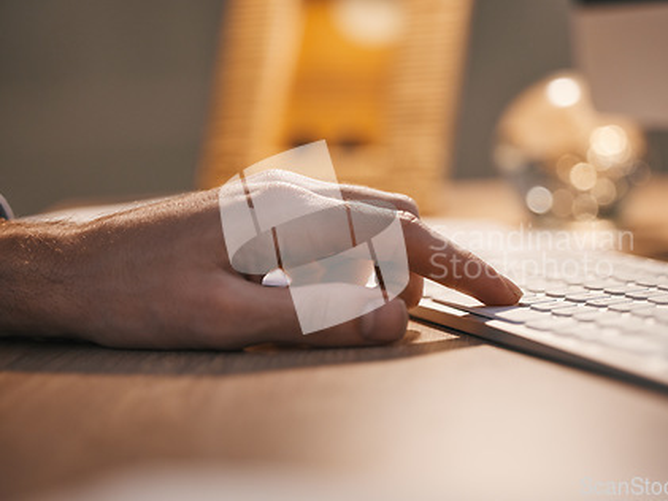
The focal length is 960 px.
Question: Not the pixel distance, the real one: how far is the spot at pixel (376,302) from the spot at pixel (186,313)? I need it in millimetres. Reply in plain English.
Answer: About 59 mm apart.

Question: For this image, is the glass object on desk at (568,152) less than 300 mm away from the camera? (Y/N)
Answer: N

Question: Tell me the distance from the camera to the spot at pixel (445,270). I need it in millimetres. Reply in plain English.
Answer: About 312 mm from the camera.

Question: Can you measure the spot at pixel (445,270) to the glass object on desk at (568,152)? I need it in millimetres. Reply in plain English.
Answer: I get 349 mm.

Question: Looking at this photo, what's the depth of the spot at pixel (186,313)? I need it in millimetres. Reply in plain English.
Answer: It's about 293 mm away.

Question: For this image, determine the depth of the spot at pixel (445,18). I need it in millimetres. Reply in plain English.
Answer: Approximately 771 mm.

